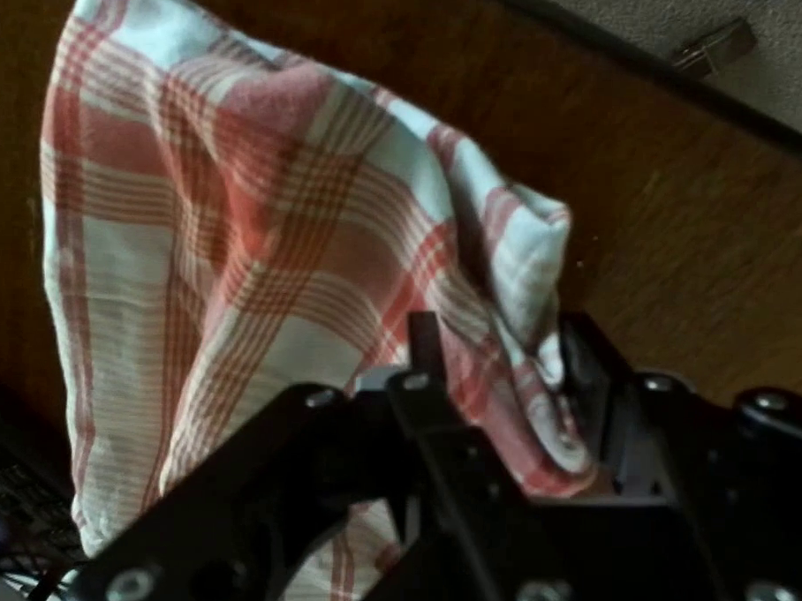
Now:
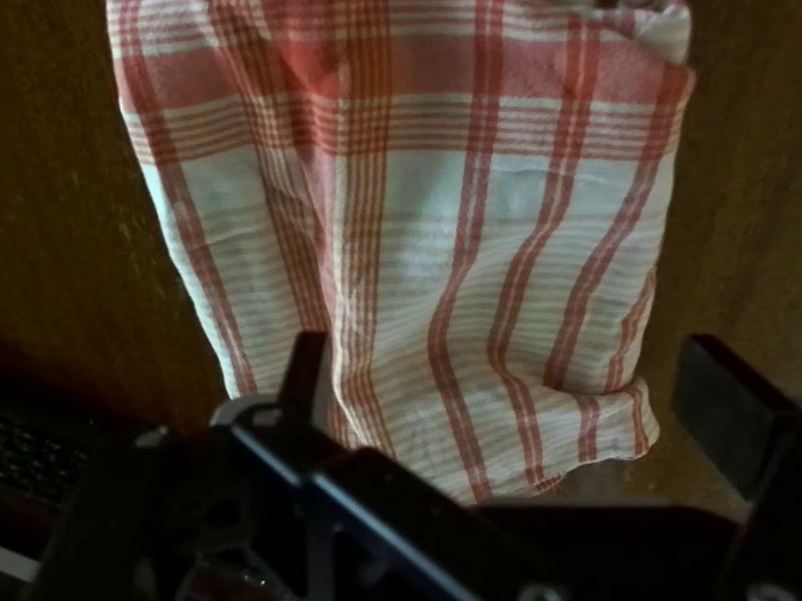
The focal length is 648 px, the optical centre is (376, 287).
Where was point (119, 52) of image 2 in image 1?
[57, 77]
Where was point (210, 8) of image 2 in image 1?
[162, 99]
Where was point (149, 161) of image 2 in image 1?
[50, 197]
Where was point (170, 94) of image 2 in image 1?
[95, 147]
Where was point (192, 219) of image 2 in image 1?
[78, 269]
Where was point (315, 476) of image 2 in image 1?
on the gripper
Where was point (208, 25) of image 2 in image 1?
[155, 111]
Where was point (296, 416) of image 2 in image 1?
on the gripper
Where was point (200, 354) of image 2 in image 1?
hidden
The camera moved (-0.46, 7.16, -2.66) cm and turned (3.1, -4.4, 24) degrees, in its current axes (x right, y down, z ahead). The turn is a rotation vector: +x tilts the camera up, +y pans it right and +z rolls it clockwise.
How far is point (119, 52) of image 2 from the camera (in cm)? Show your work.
Match in image 1: (57, 77)
Lens distortion: small
Without the rotation = (57, 77) rotated by (-3.1, 4.4, -24) degrees = (71, 251)
Parallax in y = 251 − 52 = 199 px
Pixels from centre = 251 − 287 = -36 px
Depth = (focal length × move down − pixels from centre × move ahead) / parallax = (648 × 7.16 − (-36) × (-2.66)) / 199 = (4639.68 − 95.76) / 199 = 4543.92 / 199 = 22.8 cm
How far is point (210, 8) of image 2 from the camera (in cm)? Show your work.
Match in image 1: (162, 99)
Lens distortion: small
Without the rotation = (162, 99) rotated by (-3.1, 4.4, -24) degrees = (168, 229)
Parallax in y = 229 − 8 = 221 px
Pixels from centre = 229 − 287 = -58 px
Depth = (focal length × move down − pixels from centre × move ahead) / parallax = (648 × 7.16 − (-58) × (-2.66)) / 221 = (4639.68 − 154.28) / 221 = 4485.4 / 221 = 20.3 cm
